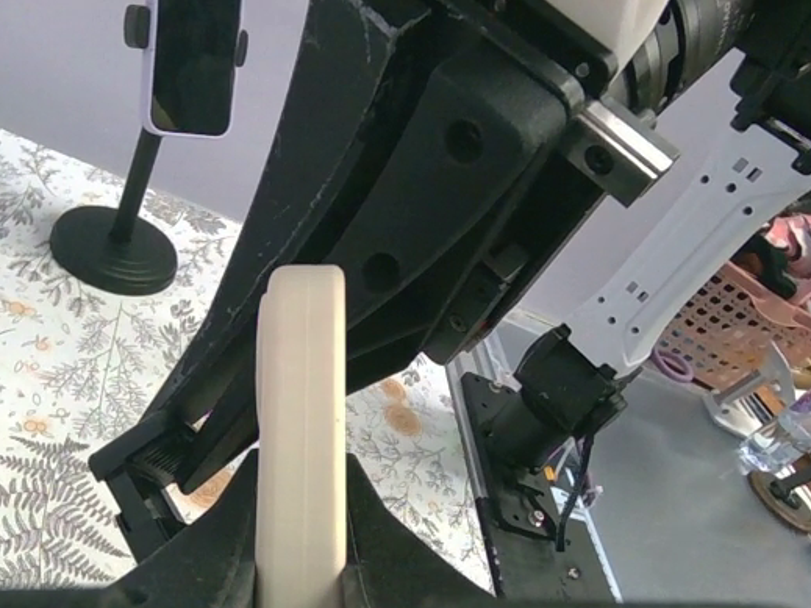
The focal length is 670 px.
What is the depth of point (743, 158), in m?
0.436
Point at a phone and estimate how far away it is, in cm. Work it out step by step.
Location: (191, 55)
Edges: (144, 64), (235, 67)
Size in pixels = sqrt((235 - 144)^2 + (67 - 64)^2) = 91 px
Physical size ≈ 6.7 cm
Depth = focal length * physical size / size in pixels = 670 * 6.7 / 91 = 49.3 cm
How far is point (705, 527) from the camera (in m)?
0.722
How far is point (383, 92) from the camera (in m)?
0.127
